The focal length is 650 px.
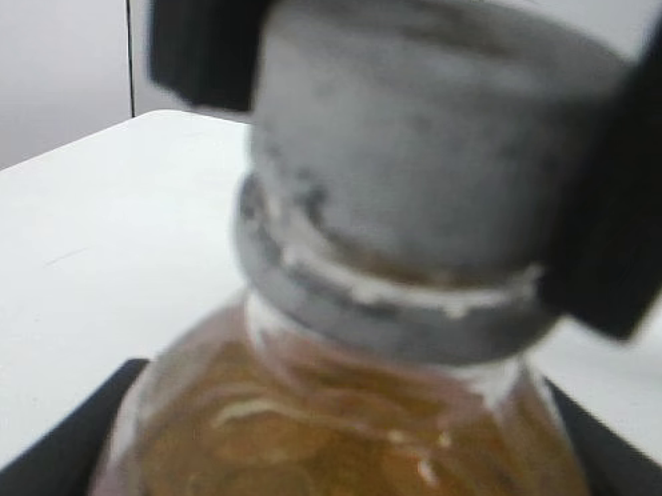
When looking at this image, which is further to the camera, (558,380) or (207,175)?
(207,175)

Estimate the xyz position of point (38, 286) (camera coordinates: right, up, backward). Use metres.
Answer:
(-0.182, -0.024, -0.406)

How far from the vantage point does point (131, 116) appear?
0.831m

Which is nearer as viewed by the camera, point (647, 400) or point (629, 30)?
point (647, 400)

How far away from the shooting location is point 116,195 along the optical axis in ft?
1.764

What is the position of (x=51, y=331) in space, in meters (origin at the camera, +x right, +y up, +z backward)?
(-0.157, -0.047, -0.368)

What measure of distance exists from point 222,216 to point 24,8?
1.076ft

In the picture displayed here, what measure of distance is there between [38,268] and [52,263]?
11 mm

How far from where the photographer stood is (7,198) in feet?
1.670

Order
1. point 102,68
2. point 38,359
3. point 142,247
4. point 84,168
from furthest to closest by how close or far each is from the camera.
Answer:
point 102,68
point 84,168
point 142,247
point 38,359

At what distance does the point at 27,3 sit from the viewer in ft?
2.111

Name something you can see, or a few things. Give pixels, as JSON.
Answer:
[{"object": "cap", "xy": [418, 171]}]

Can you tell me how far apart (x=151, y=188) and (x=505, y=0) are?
1.199ft

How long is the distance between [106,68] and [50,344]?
1.645 feet

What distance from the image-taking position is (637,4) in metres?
0.577

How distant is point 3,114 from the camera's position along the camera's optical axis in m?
0.661

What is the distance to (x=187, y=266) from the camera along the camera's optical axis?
0.450 metres

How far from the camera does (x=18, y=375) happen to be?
1.091 feet
